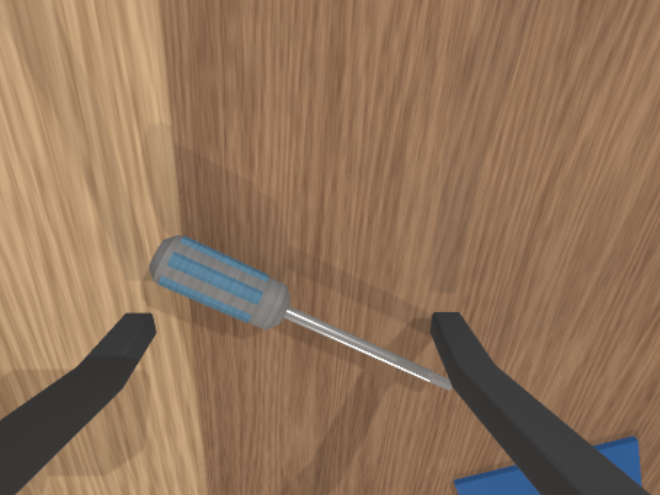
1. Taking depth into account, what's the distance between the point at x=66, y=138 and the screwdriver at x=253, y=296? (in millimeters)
75 millimeters.
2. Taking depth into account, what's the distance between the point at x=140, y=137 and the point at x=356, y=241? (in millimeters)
75 millimeters.
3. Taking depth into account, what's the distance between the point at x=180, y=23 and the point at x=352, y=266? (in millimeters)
88 millimeters.
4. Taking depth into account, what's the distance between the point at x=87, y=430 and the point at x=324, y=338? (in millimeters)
118 millimeters.
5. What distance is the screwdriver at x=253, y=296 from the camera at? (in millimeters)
120 millimeters.
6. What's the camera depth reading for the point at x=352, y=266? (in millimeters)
134 millimeters.
